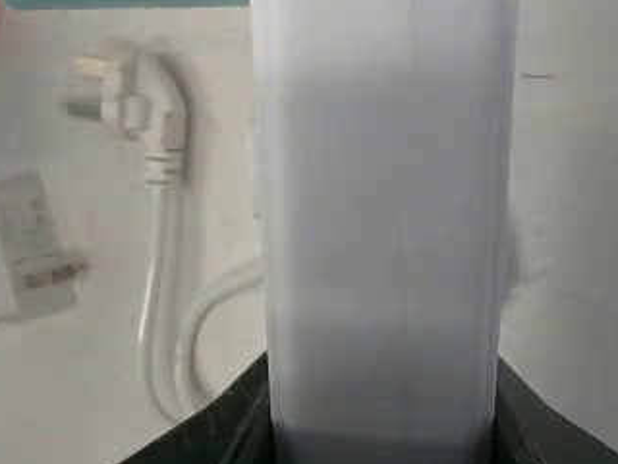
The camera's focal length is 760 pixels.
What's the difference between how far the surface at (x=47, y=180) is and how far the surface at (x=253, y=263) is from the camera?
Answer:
2.4 inches
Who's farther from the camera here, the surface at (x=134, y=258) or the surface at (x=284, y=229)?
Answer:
The surface at (x=134, y=258)
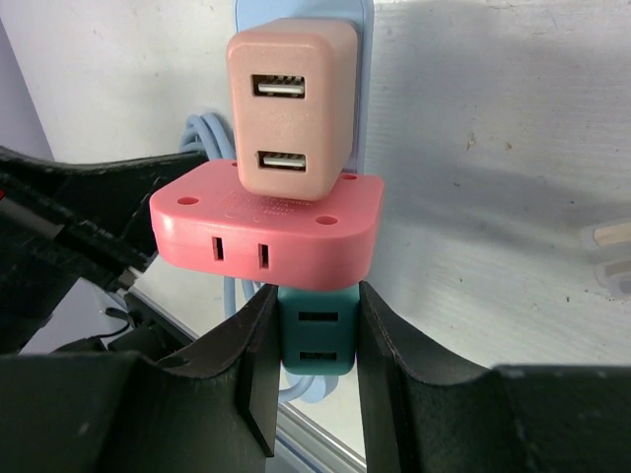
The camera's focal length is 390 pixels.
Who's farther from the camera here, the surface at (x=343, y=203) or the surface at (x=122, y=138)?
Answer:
The surface at (x=122, y=138)
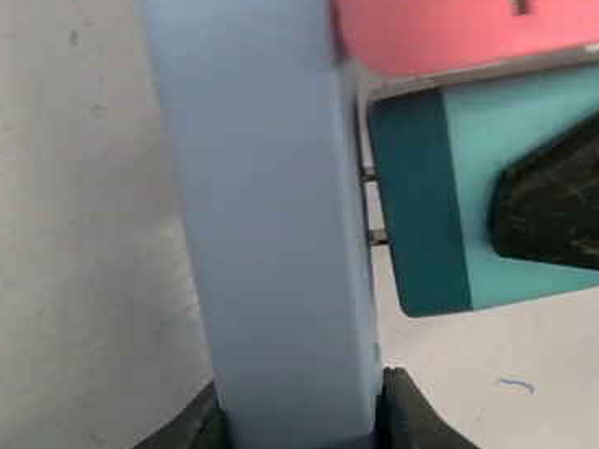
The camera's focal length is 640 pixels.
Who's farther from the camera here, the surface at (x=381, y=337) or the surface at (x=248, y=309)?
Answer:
The surface at (x=381, y=337)
